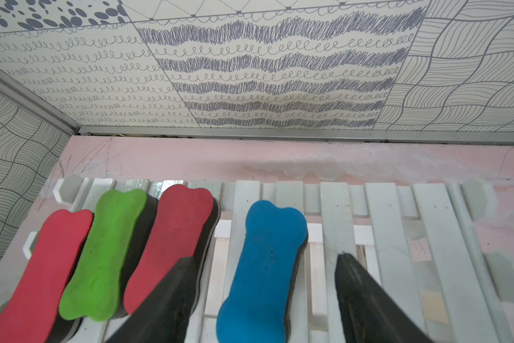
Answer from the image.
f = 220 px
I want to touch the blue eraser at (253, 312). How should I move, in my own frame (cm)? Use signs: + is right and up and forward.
[-0.5, -3.3, 0.1]

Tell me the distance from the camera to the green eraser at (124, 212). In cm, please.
15.0

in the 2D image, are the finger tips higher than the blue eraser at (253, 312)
yes

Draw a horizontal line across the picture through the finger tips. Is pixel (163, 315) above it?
no

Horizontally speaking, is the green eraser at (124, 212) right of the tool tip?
no

